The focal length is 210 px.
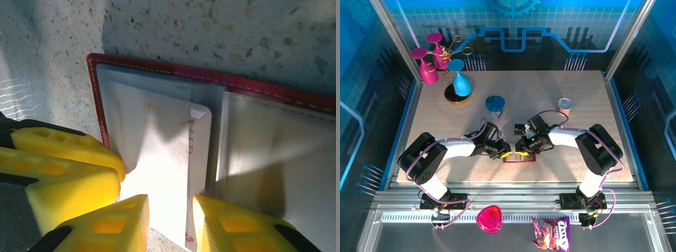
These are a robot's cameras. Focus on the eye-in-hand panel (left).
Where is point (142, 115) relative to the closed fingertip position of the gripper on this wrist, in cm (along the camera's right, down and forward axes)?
(-1.3, -4.0, 0.1)

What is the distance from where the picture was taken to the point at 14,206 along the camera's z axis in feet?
0.251

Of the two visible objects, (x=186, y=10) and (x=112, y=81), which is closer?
(x=186, y=10)

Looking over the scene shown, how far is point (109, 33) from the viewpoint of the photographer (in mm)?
102

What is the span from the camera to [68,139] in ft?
0.396

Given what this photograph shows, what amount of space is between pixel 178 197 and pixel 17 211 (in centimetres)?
6.6

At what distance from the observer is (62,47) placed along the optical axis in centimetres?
14.3

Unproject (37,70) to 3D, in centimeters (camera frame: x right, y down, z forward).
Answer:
(-12.7, -5.6, 19.7)

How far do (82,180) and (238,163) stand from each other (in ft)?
0.213

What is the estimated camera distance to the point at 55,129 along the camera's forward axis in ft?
0.421

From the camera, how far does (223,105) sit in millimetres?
71

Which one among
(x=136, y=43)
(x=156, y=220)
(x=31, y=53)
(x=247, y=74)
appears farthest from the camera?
(x=31, y=53)

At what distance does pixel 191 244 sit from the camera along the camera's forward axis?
0.109 meters

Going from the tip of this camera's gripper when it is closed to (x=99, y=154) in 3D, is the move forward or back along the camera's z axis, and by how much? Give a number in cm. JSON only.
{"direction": "forward", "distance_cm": 2.1}

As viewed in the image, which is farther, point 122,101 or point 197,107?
point 122,101

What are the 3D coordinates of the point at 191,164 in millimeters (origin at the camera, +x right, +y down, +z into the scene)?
(9, 16, 87)

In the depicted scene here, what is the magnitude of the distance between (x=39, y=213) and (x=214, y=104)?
0.255ft

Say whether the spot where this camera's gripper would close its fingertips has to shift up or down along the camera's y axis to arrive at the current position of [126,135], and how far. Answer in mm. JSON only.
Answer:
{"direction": "up", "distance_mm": 31}

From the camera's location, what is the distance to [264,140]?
0.067 metres

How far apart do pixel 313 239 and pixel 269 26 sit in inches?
2.74

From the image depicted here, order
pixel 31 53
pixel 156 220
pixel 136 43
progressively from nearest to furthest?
pixel 136 43 < pixel 156 220 < pixel 31 53

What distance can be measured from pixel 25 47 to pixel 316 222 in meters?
0.251

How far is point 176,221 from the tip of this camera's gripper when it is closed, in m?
0.023

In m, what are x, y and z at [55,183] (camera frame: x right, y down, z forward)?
(-0.045, 0.022, 0.081)

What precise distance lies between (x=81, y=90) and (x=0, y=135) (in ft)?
0.186

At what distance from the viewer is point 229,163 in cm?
7.7
